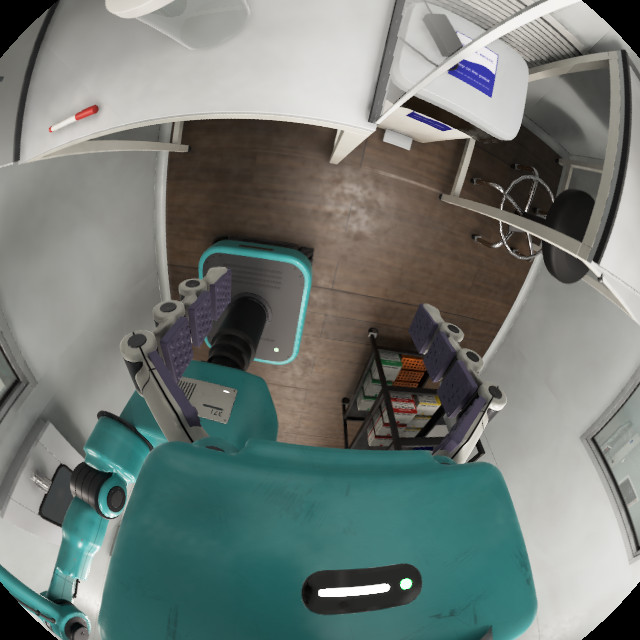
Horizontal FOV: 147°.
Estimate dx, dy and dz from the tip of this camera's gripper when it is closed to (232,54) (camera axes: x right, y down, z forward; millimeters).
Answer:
(-103, -292, 5)

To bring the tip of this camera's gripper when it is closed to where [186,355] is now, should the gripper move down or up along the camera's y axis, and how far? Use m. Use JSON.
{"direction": "down", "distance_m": 0.026}

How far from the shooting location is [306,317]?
51.98 inches

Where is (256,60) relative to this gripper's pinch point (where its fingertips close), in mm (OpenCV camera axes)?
(-74, -278, 13)

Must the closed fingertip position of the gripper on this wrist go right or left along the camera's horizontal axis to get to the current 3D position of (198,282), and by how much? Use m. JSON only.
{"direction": "left", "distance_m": 0.065}

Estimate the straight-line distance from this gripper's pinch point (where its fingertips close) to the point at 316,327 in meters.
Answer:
1.206

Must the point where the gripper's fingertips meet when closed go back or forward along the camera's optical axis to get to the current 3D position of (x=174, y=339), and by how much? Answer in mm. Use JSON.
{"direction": "back", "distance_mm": 67}

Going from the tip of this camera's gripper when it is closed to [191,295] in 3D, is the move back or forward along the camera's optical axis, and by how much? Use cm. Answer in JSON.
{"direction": "back", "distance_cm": 4.3}

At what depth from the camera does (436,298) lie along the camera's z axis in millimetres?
1245

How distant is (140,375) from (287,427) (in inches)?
79.85

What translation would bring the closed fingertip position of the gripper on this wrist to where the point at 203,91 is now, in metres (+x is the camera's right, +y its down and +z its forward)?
(-0.139, -0.254, 0.030)

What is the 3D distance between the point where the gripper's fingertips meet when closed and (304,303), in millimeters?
859

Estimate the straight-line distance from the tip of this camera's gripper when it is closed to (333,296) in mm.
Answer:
1109

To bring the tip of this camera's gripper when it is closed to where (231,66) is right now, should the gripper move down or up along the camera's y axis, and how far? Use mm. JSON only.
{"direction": "up", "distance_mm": 276}

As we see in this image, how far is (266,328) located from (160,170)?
0.934 meters

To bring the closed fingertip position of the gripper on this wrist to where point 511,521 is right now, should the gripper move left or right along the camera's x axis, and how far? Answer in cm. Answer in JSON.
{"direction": "right", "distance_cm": 3.7}

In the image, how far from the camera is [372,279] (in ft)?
3.925

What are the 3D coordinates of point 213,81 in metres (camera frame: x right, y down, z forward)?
(-0.122, -0.274, 0.173)

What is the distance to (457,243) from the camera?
3.522 feet

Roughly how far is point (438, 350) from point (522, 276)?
5.158 feet
